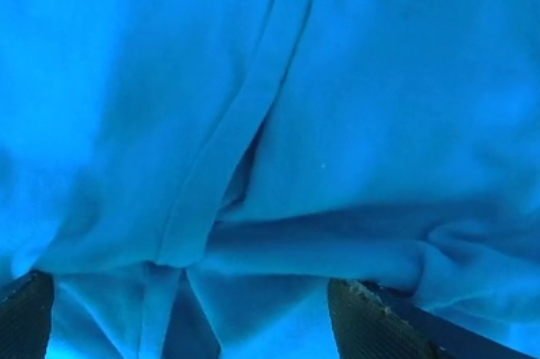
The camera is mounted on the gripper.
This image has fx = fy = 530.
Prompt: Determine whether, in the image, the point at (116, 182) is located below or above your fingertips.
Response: Above

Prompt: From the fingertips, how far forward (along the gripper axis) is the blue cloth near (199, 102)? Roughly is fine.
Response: 0.02 meters

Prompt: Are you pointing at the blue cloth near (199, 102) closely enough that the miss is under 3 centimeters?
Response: No

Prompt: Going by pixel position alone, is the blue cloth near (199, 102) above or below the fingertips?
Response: Above

